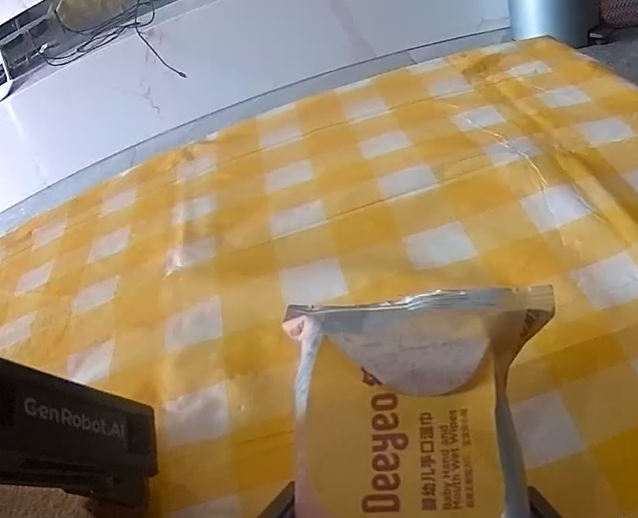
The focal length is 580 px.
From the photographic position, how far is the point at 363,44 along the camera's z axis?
4.964 feet

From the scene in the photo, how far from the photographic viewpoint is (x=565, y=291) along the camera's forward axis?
0.743ft

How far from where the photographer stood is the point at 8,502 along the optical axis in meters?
0.189

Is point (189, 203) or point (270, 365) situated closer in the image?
point (270, 365)

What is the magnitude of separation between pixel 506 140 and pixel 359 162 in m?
0.086

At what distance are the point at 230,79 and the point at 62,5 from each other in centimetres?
61.2

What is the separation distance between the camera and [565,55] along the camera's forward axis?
0.399 metres

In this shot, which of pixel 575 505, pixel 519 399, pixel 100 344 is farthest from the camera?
pixel 100 344

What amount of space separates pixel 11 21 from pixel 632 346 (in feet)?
6.049

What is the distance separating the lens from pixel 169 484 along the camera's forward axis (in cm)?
21.3

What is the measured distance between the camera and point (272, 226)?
319mm

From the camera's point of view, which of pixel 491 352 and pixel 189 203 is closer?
pixel 491 352

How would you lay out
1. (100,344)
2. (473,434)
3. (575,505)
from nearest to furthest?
(473,434), (575,505), (100,344)

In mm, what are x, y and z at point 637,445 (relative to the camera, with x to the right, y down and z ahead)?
(105, 60, 167)

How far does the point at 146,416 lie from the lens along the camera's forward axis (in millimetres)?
147

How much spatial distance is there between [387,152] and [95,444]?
0.849 ft

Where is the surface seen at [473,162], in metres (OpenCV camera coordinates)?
(0.082, -0.054, 0.311)

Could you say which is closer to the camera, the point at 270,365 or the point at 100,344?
the point at 270,365

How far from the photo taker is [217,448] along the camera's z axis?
0.219 meters

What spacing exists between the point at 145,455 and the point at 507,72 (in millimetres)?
361

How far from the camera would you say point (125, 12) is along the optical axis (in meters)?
1.580

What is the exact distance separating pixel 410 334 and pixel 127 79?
1.508 m

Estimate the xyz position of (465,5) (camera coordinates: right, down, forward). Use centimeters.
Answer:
(37.1, -71.3, 148.2)
